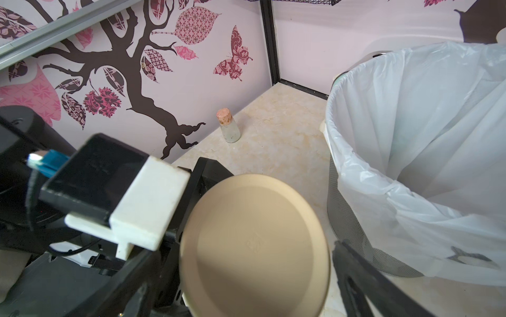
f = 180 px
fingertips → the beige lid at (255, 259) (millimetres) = 5
